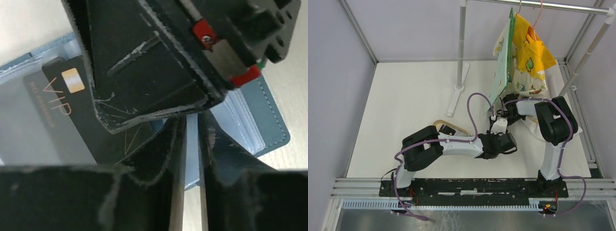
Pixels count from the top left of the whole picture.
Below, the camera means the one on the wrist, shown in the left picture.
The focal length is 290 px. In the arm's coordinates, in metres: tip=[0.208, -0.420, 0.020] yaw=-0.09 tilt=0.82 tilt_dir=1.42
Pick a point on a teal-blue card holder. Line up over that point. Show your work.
Teal-blue card holder: at (259, 116)
Where the gripper would land: (190, 110)
Gap right in the picture ≈ 0.035 m
Gap up in the picture ≈ -0.003 m
Picture right, in the arm's axes = (cos(yaw), sin(yaw)) = (cos(-0.09), sin(-0.09)) = (0.996, -0.090)
Picture up, in the arm's axes = (-sin(yaw), cos(yaw)) = (0.090, 0.996)
Move = gap right × picture right + gap up × picture up = 0.035 × (0.996, -0.090) + (-0.003) × (0.090, 0.996) = (0.035, -0.006) m
Goal = tip + move = (0.208, -0.420) + (0.035, -0.006) = (0.243, -0.426) m
Length of the move = √(0.035² + (-0.006)²) = 0.036 m
Lined up to begin with (within 0.02 m)? 0.036 ≥ 0.02, so no
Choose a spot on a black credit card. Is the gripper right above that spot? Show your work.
Black credit card: at (55, 116)
Where the gripper would land: (190, 110)
Gap right in the picture ≈ -0.067 m
Gap up in the picture ≈ -0.001 m
Picture right, in the arm's axes = (cos(yaw), sin(yaw)) = (cos(-0.09), sin(-0.09)) = (0.996, -0.090)
Picture up, in the arm's axes = (-sin(yaw), cos(yaw)) = (0.090, 0.996)
Move = gap right × picture right + gap up × picture up = -0.067 × (0.996, -0.090) + (-0.001) × (0.090, 0.996) = (-0.067, 0.005) m
Goal = tip + move = (0.208, -0.420) + (-0.067, 0.005) = (0.141, -0.415) m
Length of the move = √((-0.067)² + 0.005²) = 0.067 m
Lined up (within 0.02 m)? 0.067 ≥ 0.02, so no
